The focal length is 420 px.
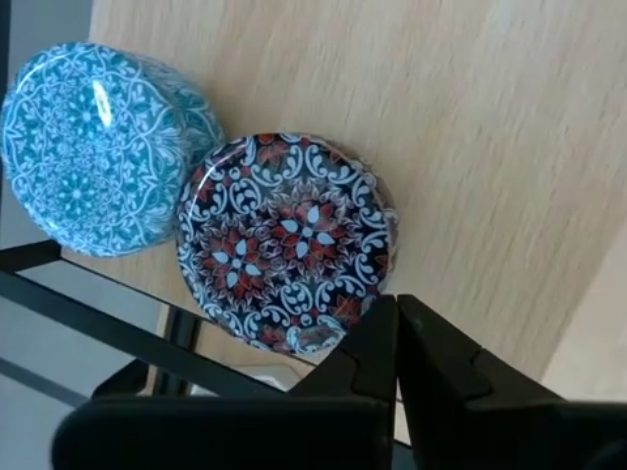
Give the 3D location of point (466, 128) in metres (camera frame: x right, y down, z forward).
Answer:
(0.050, -0.035, 0.134)

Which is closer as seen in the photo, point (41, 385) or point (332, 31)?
point (332, 31)

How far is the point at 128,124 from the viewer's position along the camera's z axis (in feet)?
0.379

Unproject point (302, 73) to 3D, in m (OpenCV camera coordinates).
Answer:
(-0.004, -0.056, 0.147)

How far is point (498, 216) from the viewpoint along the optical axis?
0.136 meters

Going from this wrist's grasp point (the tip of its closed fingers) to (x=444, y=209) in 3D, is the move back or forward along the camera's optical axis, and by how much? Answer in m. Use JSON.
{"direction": "forward", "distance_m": 0.033}

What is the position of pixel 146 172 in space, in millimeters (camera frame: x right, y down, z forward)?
(-44, -16, 117)

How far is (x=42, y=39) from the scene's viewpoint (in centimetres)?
135.0

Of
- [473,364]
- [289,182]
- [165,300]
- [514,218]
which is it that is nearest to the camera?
[473,364]

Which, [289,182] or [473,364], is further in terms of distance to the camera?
[289,182]

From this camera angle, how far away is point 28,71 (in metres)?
0.123

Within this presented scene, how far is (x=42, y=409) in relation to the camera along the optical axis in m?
1.704

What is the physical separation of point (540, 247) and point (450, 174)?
39 mm

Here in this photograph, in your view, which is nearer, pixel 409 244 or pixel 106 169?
pixel 106 169

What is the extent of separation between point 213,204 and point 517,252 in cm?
9.8

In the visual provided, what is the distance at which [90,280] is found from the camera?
173mm

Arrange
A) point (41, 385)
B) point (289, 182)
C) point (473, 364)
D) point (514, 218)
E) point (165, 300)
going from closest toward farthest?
1. point (473, 364)
2. point (289, 182)
3. point (514, 218)
4. point (165, 300)
5. point (41, 385)

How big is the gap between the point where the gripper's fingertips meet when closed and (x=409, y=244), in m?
0.045

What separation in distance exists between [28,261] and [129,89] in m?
0.091

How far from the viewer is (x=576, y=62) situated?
0.396ft

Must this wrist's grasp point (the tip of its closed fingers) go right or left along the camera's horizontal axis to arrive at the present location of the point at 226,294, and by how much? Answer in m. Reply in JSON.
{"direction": "left", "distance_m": 0.045}

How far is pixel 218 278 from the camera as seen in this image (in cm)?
12.4

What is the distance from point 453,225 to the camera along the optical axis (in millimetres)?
141

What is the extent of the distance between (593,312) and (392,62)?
0.759 ft

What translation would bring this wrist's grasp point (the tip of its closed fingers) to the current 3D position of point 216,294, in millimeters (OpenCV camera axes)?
(-48, -3, 17)

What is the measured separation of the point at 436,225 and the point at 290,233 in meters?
0.056
